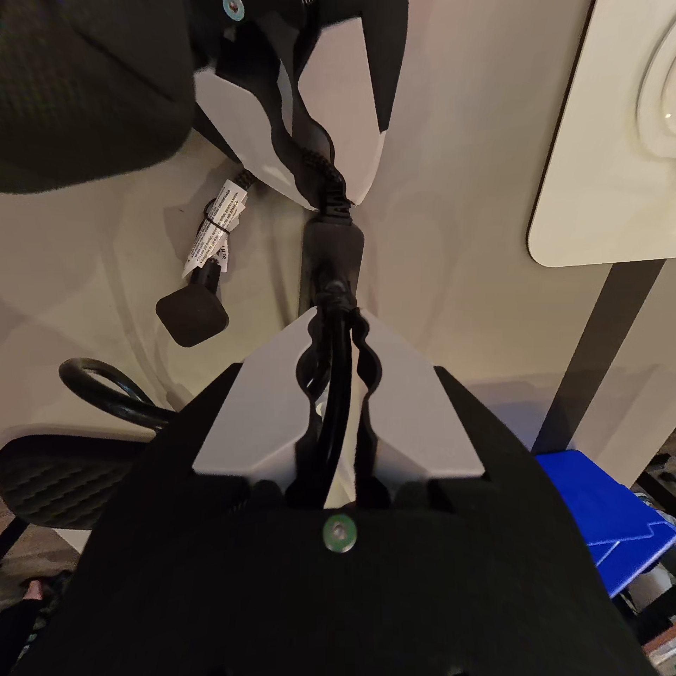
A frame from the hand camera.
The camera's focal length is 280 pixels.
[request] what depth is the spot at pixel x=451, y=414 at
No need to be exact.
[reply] Roughly 8 centimetres from the viewpoint.
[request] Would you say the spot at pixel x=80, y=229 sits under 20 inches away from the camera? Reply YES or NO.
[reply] YES
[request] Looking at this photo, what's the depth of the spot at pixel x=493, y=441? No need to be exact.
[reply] It's about 7 centimetres away.
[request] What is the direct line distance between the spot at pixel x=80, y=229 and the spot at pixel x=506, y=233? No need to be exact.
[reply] Around 29 centimetres.
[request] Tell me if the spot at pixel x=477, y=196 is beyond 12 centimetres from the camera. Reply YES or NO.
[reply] YES
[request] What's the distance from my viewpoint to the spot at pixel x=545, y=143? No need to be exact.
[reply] 18 centimetres.
